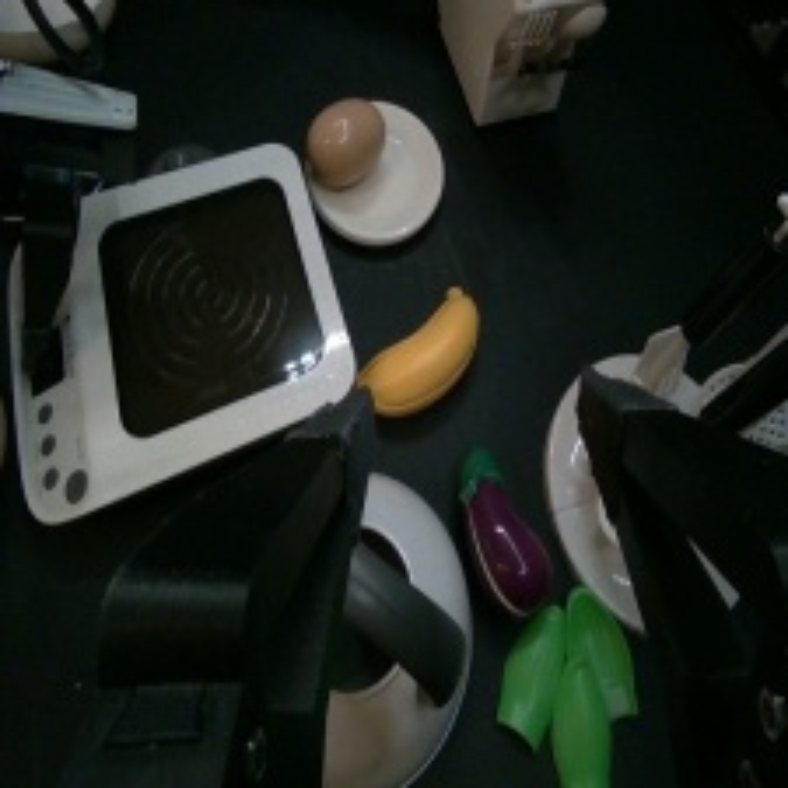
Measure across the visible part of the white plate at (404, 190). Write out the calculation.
Actual size ≈ 10.1 cm
Edges: (335, 225), (429, 136)
Apparent size = √((429 - 335)² + (225 - 136)²) = 129 px
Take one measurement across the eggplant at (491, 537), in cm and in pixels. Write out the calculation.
Actual size ≈ 3.3 cm
Edges: (469, 548), (523, 522)
Apparent size = √((523 - 469)² + (548 - 522)²) = 60 px
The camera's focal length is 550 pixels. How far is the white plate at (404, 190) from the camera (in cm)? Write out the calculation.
Depth = focal length · actual size / apparent size = 550 · 10.1 / 129 = 43.1 cm
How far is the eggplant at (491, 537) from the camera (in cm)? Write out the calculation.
Depth = focal length · actual size / apparent size = 550 · 3.3 / 60 = 30.2 cm
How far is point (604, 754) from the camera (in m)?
0.313
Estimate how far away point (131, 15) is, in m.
0.477
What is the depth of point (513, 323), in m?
0.415
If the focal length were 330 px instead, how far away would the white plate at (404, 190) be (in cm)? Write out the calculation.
Depth = focal length · actual size / apparent size = 330 · 10.1 / 129 = 25.8 cm
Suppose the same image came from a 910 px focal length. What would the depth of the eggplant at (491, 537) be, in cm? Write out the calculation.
Depth = focal length · actual size / apparent size = 910 · 3.3 / 60 = 50.0 cm
